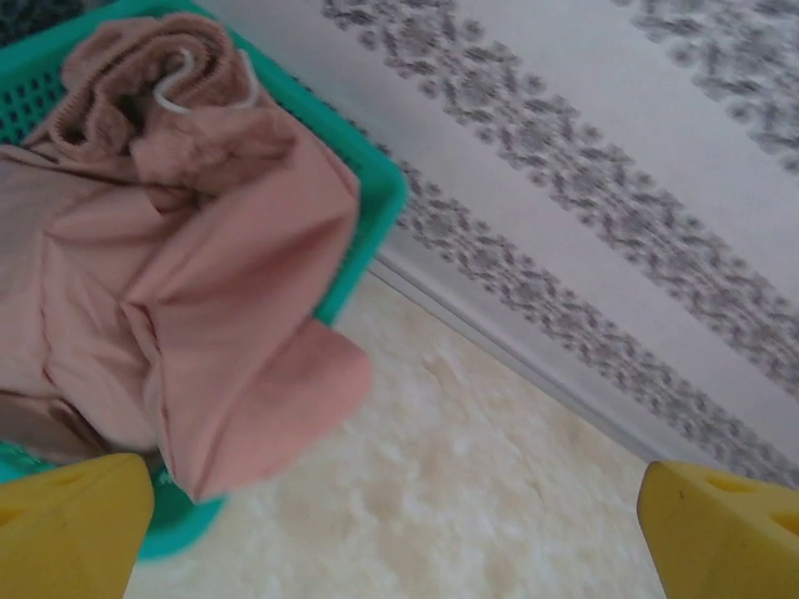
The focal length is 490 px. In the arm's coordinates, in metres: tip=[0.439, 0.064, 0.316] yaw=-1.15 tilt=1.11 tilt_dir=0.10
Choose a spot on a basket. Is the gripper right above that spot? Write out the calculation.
Basket: at (377, 187)
Going straight down, the gripper lands at: (178, 556)
Gap right in the picture ~ 0.101 m
Gap up in the picture ~ 0.298 m
Picture right, in the arm's axes = (cos(yaw), sin(yaw)) = (cos(-1.15), sin(-1.15)) = (0.408, -0.913)
Picture up, in the arm's axes = (-sin(yaw), cos(yaw)) = (0.913, 0.408)
Move = gap right * picture right + gap up * picture up = 0.101 * (0.408, -0.913) + 0.298 * (0.913, 0.408) = (0.313, 0.029) m
Target = tip + move = (0.439, 0.064) + (0.313, 0.029) = (0.752, 0.093) m
Length of the move = sqrt(0.313**2 + 0.029**2) = 0.314 m
Lined up (within 0.02 m)? 0.314 >= 0.02, so no
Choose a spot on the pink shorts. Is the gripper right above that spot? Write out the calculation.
Pink shorts: at (214, 276)
Going straight down, the gripper lands at: (178, 556)
Gap right in the picture ~ -0.016 m, ignoring height (the point only appears right of the landing spot because of the viewpoint)
Gap up in the picture ~ 0.151 m
Picture right, in the arm's axes = (cos(yaw), sin(yaw)) = (cos(-1.15), sin(-1.15)) = (0.408, -0.913)
Picture up, in the arm's axes = (-sin(yaw), cos(yaw)) = (0.913, 0.408)
Move = gap right * picture right + gap up * picture up = -0.016 * (0.408, -0.913) + 0.151 * (0.913, 0.408) = (0.131, 0.076) m
Target = tip + move = (0.439, 0.064) + (0.131, 0.076) = (0.570, 0.140) m
Length of the move = sqrt(0.131**2 + 0.076**2) = 0.151 m
Lined up (within 0.02 m)? 0.151 >= 0.02, so no
